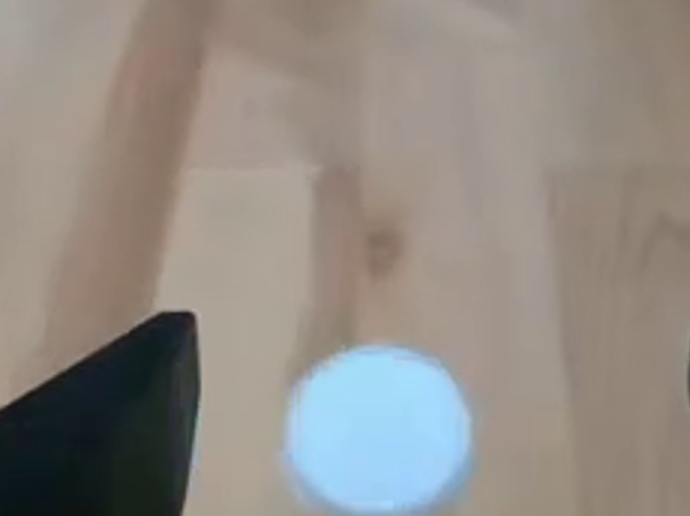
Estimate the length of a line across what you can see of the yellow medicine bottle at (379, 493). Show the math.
True size ≈ 2.2 cm
Opposite edges: (298, 493), (460, 493)
Size in pixels = 460 - 298 = 162 px
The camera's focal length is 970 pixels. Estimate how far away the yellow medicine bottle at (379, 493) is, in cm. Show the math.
Distance from the camera = focal length · true size / size in pixels = 970 · 2.2 / 162 = 13.2 cm
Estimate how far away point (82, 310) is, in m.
0.226
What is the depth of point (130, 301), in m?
0.227
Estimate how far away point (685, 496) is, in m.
0.187
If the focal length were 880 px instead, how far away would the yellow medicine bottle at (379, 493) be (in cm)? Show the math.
Distance from the camera = focal length · true size / size in pixels = 880 · 2.2 / 162 = 12.0 cm
